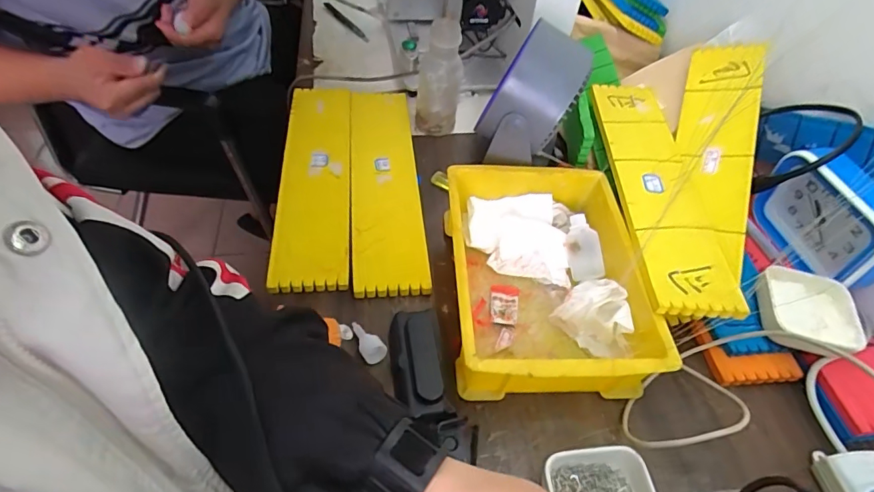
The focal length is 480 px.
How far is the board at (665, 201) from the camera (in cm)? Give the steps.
Opposite edges: (684, 92), (684, 319)
Actual size ≈ 25.0 cm
Apparent size = 319 − 92 = 227 px
Distance = focal length × actual size / apparent size = 480 × 25.0 / 227 = 52.9 cm
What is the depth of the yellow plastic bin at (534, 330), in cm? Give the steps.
Opposite edges: (456, 363), (681, 363)
Actual size ≈ 22.4 cm
Apparent size = 681 − 456 = 225 px
Distance = focal length × actual size / apparent size = 480 × 22.4 / 225 = 47.8 cm
